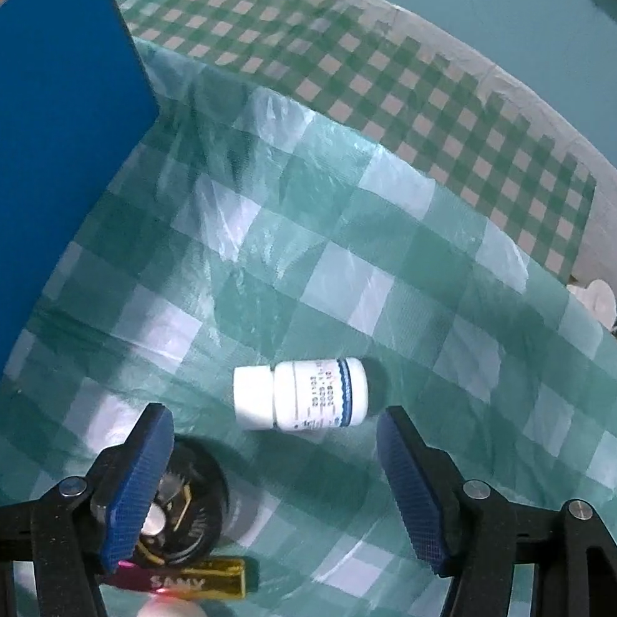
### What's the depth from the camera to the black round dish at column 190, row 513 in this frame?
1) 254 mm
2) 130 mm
2

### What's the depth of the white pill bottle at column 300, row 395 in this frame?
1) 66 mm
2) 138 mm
2

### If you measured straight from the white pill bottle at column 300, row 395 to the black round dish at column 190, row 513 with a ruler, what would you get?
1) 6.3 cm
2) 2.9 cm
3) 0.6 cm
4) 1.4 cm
1

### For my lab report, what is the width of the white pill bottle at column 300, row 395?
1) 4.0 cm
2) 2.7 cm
2

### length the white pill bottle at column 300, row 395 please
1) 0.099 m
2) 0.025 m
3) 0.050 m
3

